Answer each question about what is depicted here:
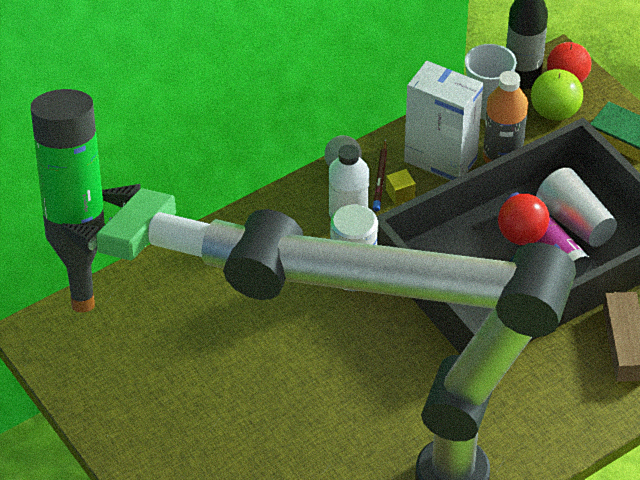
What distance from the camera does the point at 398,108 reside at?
350.3cm

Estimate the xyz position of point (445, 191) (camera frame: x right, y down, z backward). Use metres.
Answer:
(0.183, -0.071, -2.857)

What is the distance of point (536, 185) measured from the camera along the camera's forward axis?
2.960 metres

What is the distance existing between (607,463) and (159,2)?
38.00 inches

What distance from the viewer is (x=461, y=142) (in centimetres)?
289.8

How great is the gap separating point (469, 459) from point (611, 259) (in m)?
0.474

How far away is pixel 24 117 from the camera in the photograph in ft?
9.661

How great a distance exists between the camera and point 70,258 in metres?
2.464

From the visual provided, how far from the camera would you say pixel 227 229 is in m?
2.359

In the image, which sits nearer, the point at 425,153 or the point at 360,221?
the point at 360,221

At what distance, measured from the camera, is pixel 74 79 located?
295.6 cm

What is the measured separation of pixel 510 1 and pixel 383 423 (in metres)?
1.690

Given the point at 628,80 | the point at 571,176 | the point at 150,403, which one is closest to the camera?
the point at 150,403

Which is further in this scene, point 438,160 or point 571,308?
point 438,160

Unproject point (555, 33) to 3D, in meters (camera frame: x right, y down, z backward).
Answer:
(0.492, -0.431, -4.086)

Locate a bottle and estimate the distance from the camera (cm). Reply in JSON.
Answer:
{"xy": [347, 179], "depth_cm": 284.1}

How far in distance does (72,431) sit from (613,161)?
0.893 metres

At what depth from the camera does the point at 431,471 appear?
8.467 feet
